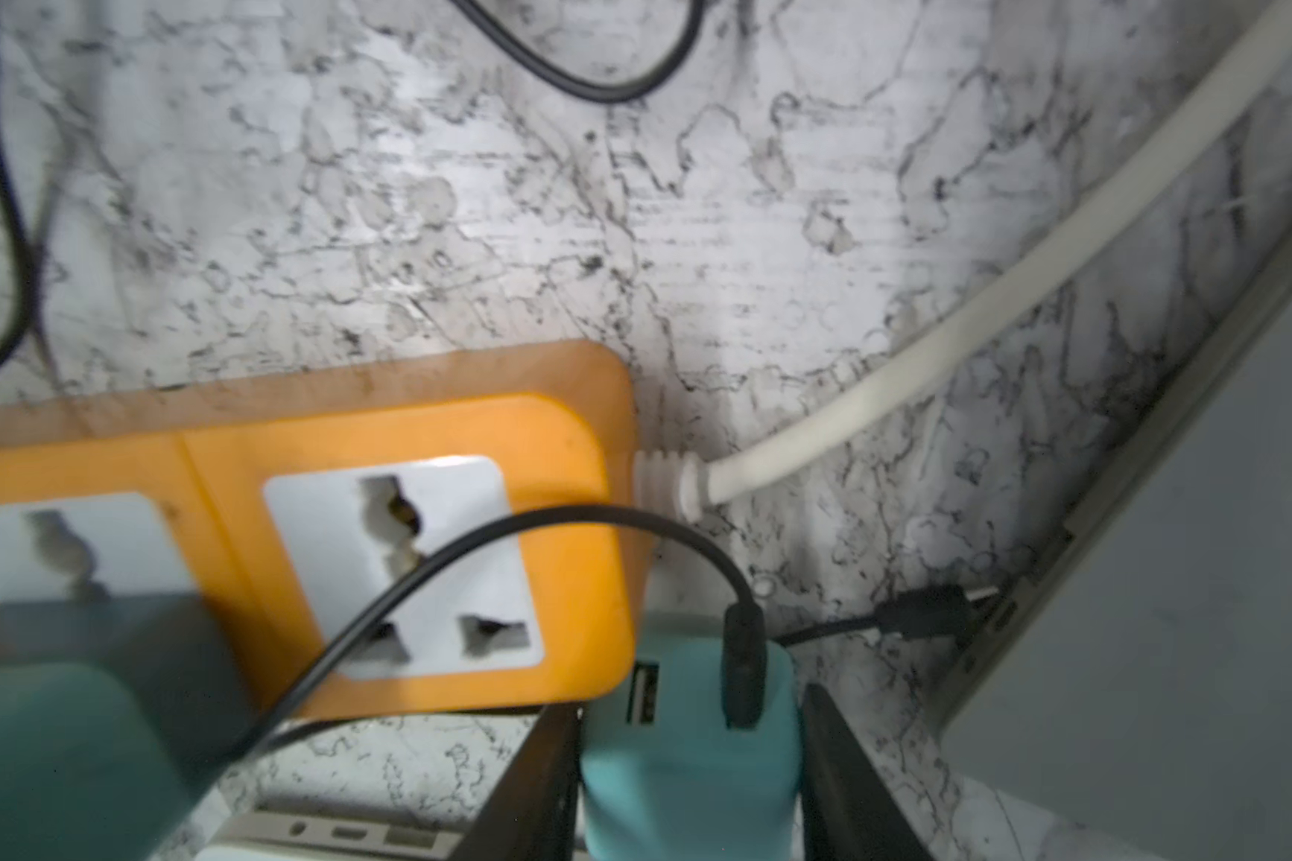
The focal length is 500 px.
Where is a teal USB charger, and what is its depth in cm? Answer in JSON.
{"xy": [691, 786], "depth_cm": 8.3}
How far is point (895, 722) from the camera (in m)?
0.12
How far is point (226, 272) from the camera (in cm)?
8.8
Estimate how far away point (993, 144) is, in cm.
8.3
